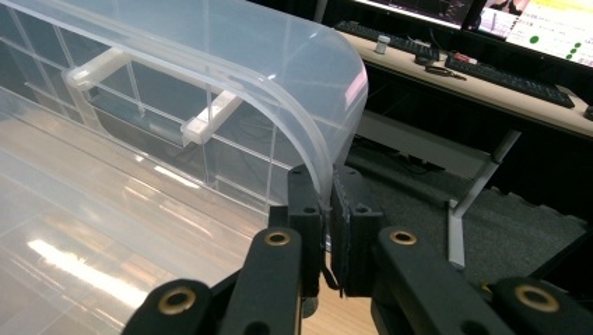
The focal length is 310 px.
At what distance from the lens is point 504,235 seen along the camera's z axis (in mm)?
1591

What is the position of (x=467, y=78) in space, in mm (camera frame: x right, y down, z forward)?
(601, -311, 1055)

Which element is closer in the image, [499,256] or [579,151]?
[579,151]

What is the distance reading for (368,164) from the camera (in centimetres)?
187.9

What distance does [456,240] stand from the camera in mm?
1437

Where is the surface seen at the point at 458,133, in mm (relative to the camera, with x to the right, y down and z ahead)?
(943, -201, 1759)

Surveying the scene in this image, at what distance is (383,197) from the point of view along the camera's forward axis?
1.639 m

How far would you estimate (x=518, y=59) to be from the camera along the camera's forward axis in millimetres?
1268

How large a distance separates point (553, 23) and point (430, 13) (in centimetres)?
43.1

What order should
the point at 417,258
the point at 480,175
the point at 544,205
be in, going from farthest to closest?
the point at 544,205 > the point at 480,175 > the point at 417,258

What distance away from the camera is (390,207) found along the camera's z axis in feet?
5.211

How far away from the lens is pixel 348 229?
0.083 meters

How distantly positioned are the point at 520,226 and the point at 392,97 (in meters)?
1.017

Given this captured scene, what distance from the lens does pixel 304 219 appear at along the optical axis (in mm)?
83

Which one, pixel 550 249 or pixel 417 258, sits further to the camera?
pixel 550 249

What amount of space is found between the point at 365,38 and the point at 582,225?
178.3cm

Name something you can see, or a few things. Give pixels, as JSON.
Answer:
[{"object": "lid", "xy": [325, 168]}]

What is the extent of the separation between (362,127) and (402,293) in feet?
5.239
